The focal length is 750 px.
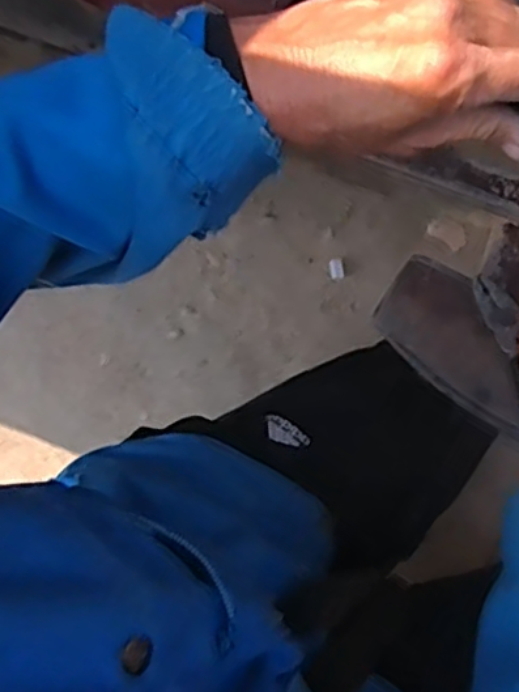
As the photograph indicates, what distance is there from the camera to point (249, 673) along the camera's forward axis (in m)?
0.357

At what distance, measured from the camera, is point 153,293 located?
3.126 ft

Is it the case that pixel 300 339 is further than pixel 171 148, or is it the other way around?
pixel 300 339

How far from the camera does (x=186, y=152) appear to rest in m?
0.319

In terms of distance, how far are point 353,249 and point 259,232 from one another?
123 millimetres

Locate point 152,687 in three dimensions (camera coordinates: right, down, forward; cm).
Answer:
(-4.1, 13.0, 30.3)

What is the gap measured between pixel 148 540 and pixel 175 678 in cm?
5.8

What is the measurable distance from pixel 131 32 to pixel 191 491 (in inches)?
12.54

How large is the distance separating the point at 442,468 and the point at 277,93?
443 millimetres

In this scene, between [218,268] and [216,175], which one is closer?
[216,175]

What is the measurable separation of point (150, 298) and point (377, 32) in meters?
0.682

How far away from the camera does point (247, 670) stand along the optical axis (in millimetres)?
358

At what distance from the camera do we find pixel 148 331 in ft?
3.101

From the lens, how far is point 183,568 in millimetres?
348

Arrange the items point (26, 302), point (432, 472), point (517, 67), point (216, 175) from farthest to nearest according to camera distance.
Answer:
1. point (26, 302)
2. point (432, 472)
3. point (216, 175)
4. point (517, 67)

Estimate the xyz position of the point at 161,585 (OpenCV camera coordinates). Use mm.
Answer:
(-41, 101, 333)

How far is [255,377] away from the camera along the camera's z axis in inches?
36.82

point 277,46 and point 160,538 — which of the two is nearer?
point 277,46

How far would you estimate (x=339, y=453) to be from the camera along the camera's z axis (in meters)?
0.645

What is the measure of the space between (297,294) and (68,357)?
0.292 metres

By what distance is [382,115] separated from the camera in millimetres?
308

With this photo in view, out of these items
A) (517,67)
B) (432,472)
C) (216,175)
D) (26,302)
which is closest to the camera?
(517,67)

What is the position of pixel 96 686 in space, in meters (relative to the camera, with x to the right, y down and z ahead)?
(-0.058, 0.120, 0.283)
